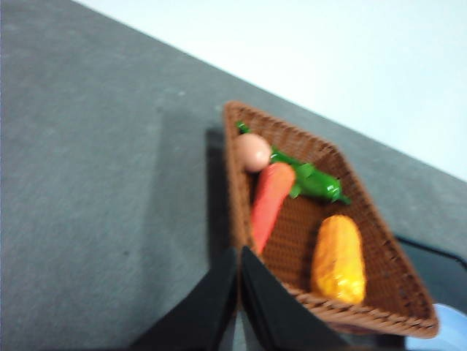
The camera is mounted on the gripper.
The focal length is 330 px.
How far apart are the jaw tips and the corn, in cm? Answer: 20.2 cm
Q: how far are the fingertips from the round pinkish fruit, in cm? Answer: 28.3 cm
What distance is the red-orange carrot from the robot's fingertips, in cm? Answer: 21.3 cm
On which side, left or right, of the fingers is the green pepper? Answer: Right
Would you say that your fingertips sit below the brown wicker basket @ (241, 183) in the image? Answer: Yes
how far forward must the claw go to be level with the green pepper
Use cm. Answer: 28.4 cm
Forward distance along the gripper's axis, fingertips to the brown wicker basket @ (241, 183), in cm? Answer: 17.3 cm
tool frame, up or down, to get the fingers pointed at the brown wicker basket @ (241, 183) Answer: Down
